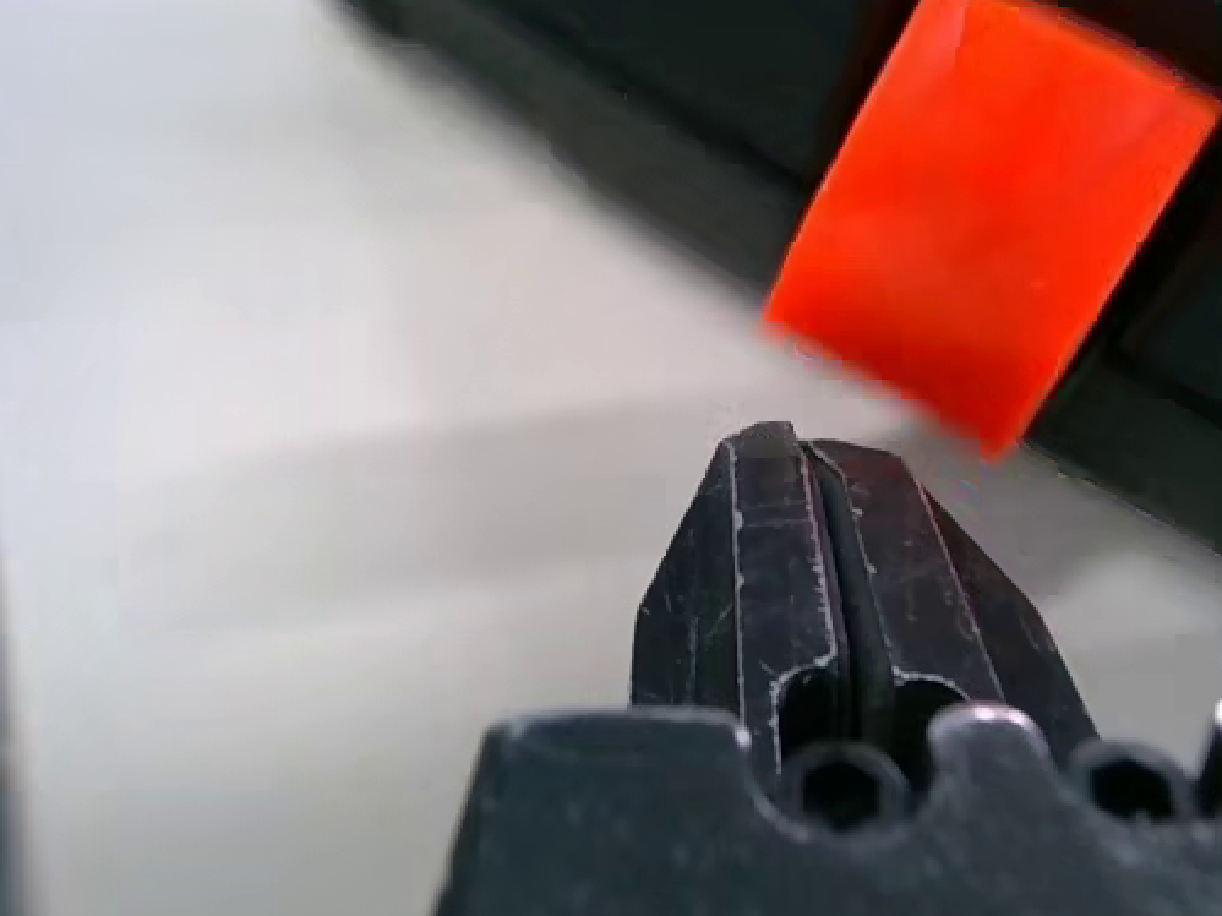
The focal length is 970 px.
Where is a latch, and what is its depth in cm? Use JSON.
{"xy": [1005, 192], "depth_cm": 8.7}
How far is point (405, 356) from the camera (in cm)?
15.0
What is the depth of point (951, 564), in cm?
7.3
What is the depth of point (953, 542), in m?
0.076
